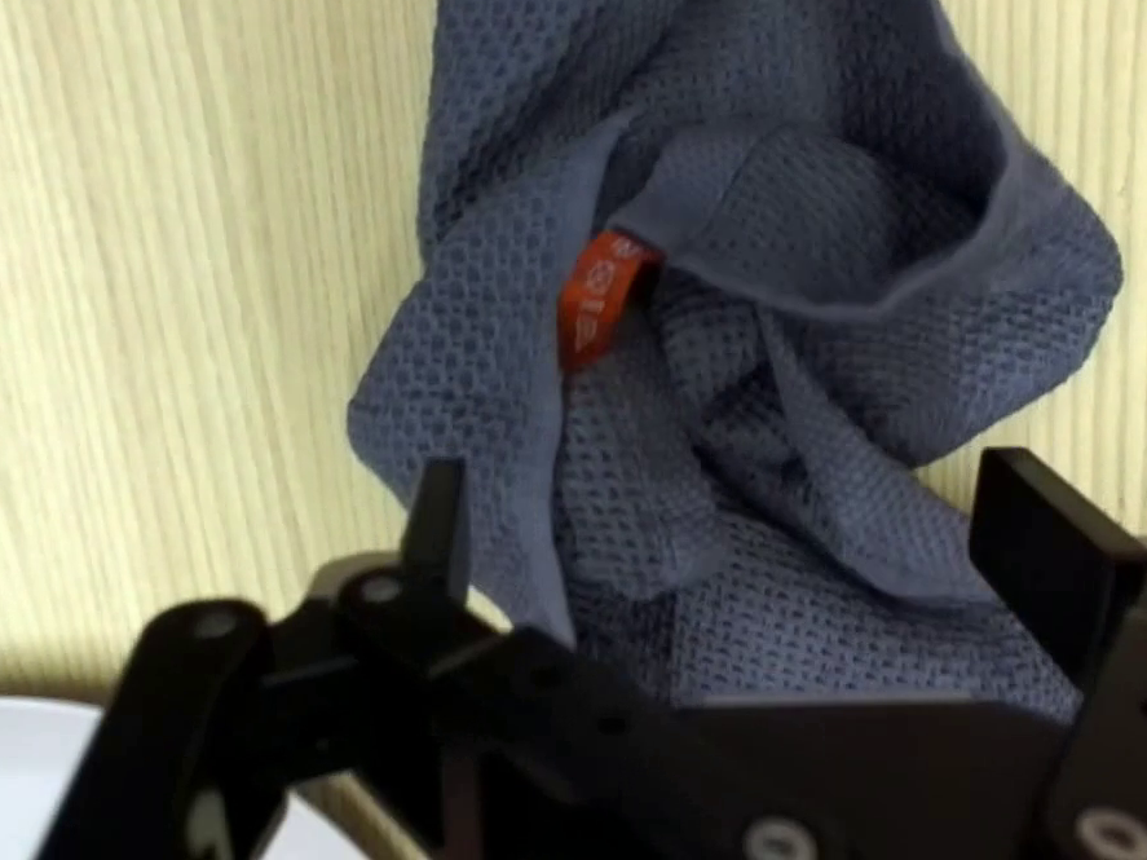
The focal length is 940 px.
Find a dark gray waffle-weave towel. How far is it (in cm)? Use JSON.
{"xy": [710, 92], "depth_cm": 23.7}
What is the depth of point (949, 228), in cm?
22.9
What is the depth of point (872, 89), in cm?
23.3
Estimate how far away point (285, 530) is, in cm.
27.3
